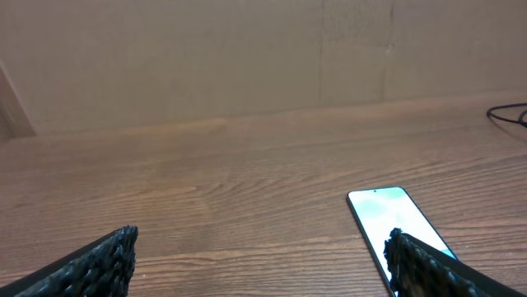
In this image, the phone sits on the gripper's right.
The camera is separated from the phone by 13 inches.
